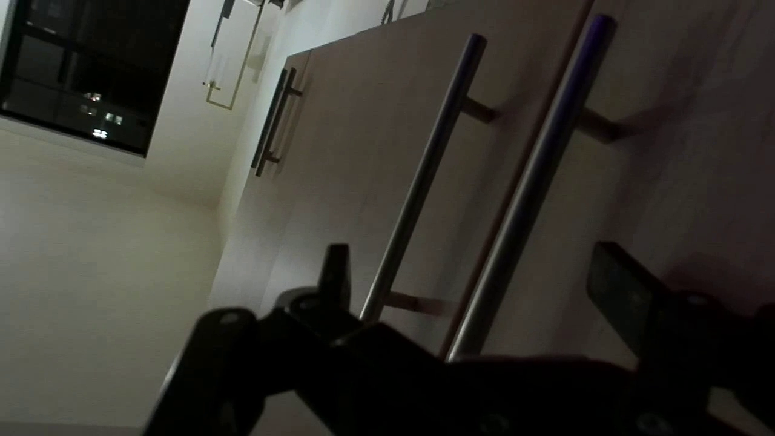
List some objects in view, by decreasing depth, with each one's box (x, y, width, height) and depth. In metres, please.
1. dark window: [0, 0, 189, 156]; 4.125 m
2. wooden cabinet: [209, 51, 101, 256]; 0.787 m
3. wooden cabinet: [259, 0, 331, 351]; 0.462 m
4. wooden cabinet: [484, 0, 291, 366]; 0.156 m

